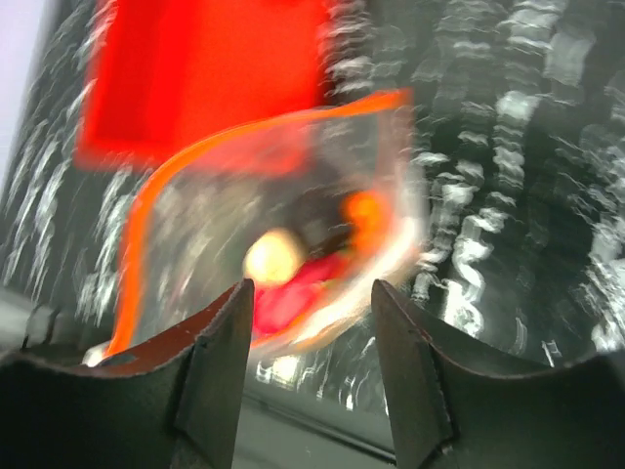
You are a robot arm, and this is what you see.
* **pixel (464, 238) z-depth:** 40 cm
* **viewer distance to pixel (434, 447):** 7 cm
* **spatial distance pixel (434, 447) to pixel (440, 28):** 47 cm
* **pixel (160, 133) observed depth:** 53 cm
